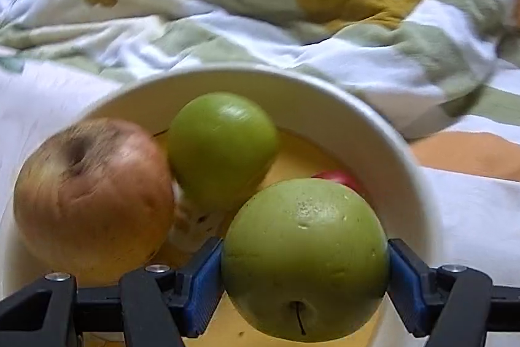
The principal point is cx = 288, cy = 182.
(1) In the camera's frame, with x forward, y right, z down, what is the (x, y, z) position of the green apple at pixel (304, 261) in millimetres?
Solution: 111, 1, 30
